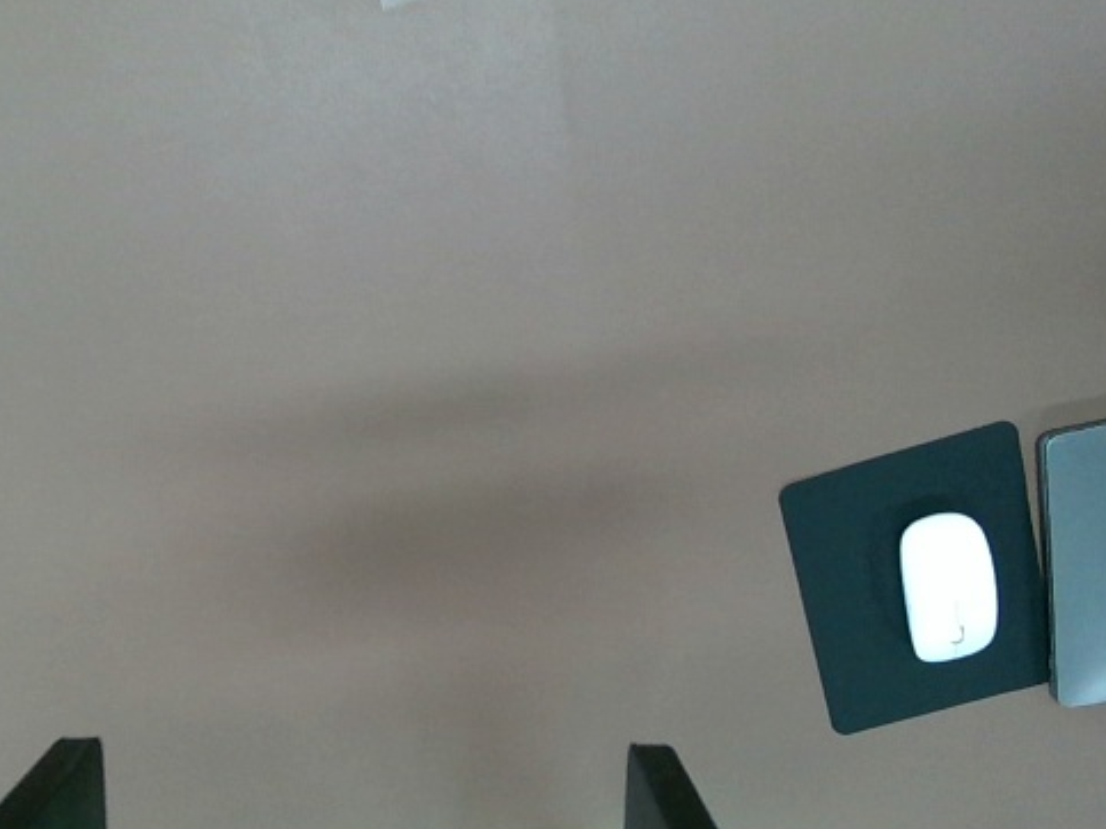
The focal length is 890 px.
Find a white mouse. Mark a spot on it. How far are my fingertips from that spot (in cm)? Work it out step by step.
Where the fingertips would meet: at (368, 762), depth ≈ 16.4 cm
White mouse: at (949, 575), depth ≈ 59.6 cm
Ahead = object depth - fingertip depth = 59.6 - 16.4 = 43.2 cm
Right of the fingertips ≈ 36.5 cm
Down from the fingertips ≈ 3.9 cm
Total distance = sqrt(ahead^2 + right^2 + down^2) = sqrt(43.2^2 + 36.5^2 + 3.9^2) = 56.7 cm
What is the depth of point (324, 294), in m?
0.576
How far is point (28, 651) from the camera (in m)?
0.651
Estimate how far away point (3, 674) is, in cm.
65.7
